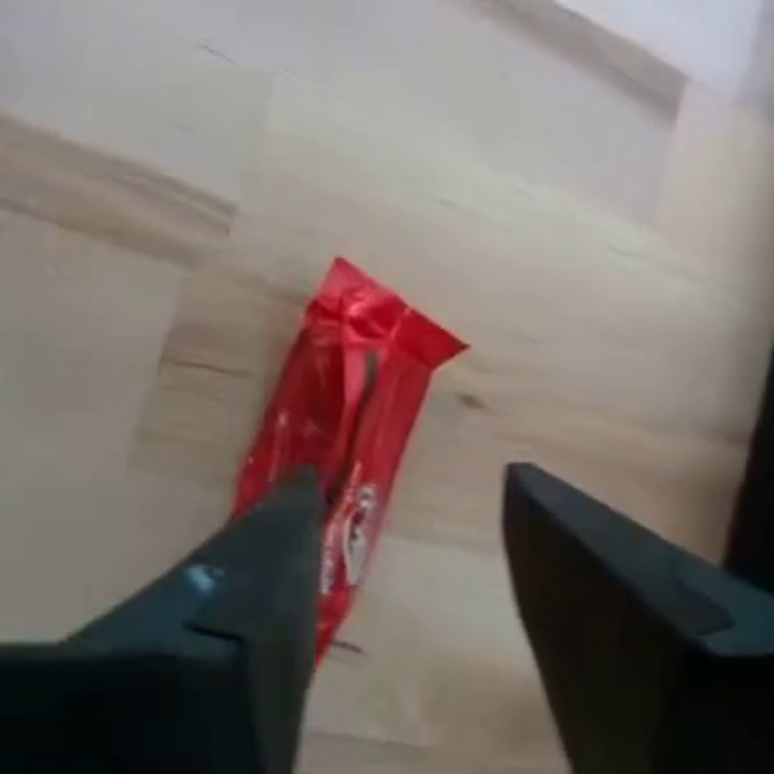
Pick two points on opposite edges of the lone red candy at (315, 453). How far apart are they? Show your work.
Actual span ≈ 3.0 cm
Edges: (259, 429), (391, 487)
Span in the image = √((391 - 259)² + (487 - 429)²) = 144 px
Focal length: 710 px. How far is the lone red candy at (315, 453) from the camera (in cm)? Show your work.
Depth = focal length · actual span / span in the image = 710 · 3.0 / 144 = 14.8 cm
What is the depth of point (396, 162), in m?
0.158
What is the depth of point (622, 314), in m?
0.176
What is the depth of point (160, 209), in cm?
14.2
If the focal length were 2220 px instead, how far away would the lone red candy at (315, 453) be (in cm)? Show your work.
Depth = focal length · actual span / span in the image = 2220 · 3.0 / 144 = 46.2 cm
